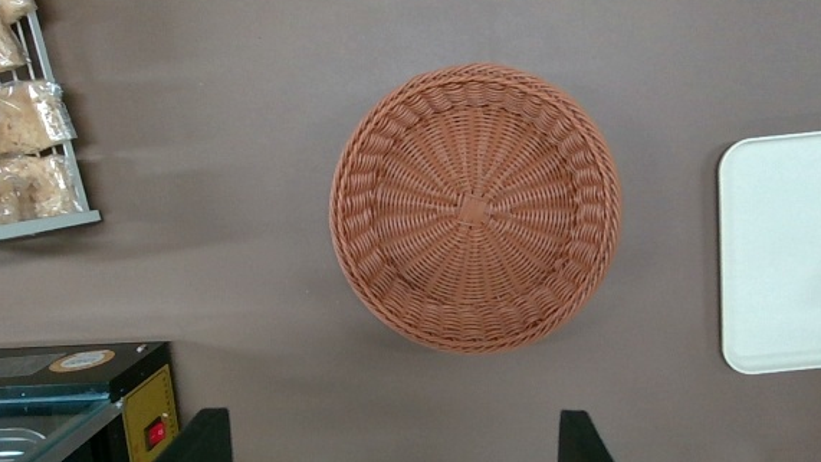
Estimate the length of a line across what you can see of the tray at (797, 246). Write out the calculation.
Physical span ≈ 26.6 cm
Opposite edges: (807, 133), (807, 369)
Span in the image = 369 - 133 = 236 px
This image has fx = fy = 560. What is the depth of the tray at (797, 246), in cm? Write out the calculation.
Distance = focal length · physical span / span in the image = 560 · 26.6 / 236 = 63.1 cm
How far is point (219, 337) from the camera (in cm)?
65.0
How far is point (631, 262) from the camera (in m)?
0.622
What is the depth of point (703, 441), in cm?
65.4
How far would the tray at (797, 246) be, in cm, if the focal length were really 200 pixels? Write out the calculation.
Distance = focal length · physical span / span in the image = 200 · 26.6 / 236 = 22.5 cm
